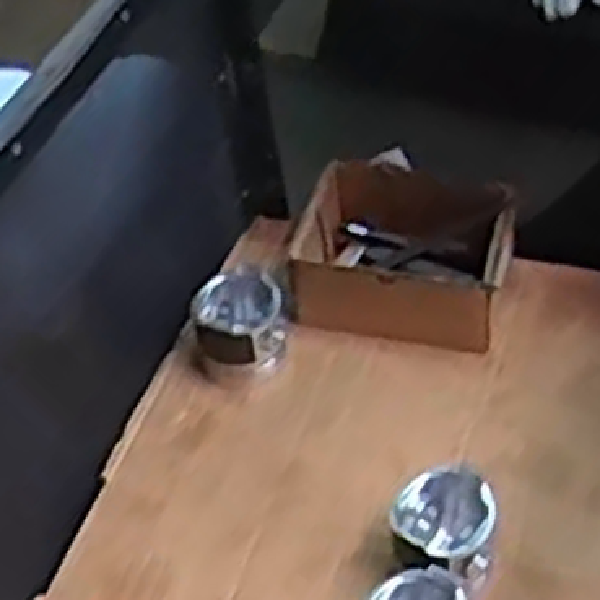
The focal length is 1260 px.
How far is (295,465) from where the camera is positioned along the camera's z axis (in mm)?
1088

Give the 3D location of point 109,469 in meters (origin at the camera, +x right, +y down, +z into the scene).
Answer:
(-0.166, 0.148, 1.132)

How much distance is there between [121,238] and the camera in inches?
45.47

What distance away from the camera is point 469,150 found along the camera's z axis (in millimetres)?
1606

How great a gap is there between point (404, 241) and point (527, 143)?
380mm

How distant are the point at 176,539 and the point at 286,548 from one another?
93mm

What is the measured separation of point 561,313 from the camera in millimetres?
1176

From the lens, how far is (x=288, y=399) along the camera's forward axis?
117.7 centimetres

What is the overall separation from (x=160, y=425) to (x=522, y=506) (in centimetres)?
33.6

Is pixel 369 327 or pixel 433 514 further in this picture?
pixel 369 327

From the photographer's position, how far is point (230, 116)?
47.64 inches

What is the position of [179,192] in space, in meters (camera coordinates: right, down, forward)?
(-0.112, -0.101, 1.192)

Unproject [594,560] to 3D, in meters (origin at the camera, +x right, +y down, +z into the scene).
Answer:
(0.238, 0.210, 1.013)

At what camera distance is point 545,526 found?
1.033 metres

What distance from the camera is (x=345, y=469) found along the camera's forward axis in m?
1.105

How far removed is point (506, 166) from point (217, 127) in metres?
0.534

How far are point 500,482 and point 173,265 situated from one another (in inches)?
14.92

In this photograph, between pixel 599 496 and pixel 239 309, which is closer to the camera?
pixel 599 496

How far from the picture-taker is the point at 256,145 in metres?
1.264

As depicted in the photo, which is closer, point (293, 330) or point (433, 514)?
point (433, 514)

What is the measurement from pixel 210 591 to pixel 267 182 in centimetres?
44.7
